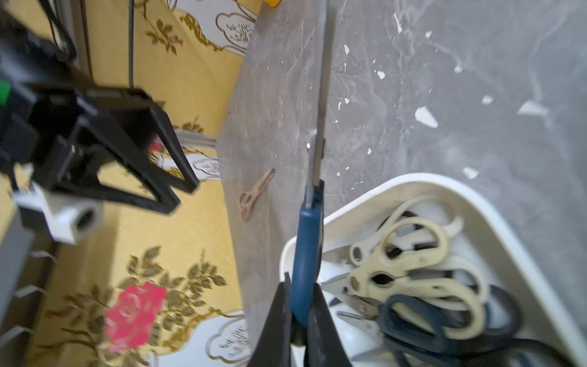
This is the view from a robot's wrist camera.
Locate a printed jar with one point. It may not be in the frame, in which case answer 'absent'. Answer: absent
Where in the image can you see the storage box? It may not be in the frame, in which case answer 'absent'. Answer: (429, 183)
